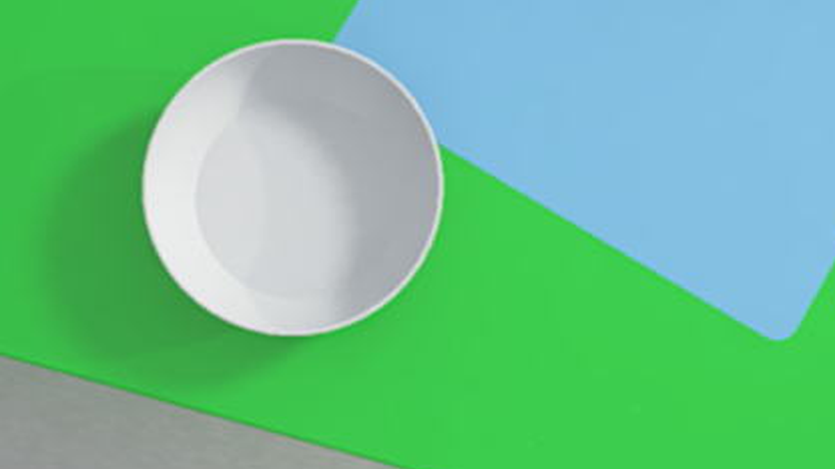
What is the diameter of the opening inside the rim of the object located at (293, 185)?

144mm

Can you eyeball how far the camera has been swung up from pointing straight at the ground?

8 deg

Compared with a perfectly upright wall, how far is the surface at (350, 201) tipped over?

90 deg

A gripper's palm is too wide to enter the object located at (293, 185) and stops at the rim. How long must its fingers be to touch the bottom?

34mm

